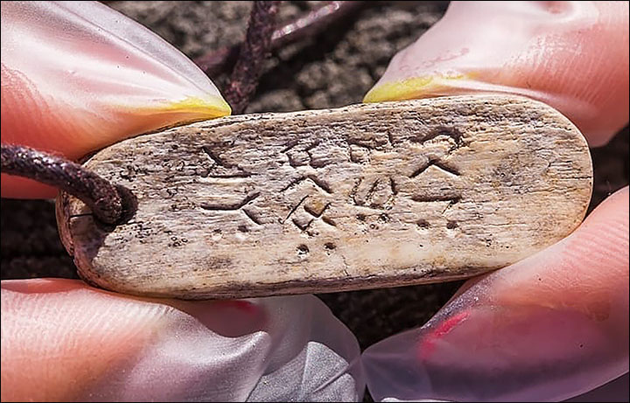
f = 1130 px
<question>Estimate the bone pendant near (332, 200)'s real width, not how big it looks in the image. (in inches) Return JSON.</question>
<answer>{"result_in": 0.7}</answer>
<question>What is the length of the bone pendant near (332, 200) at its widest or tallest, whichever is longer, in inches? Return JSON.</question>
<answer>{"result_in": 2.0}</answer>
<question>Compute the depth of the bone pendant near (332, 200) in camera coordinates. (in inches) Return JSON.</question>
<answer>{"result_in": 4.3}</answer>
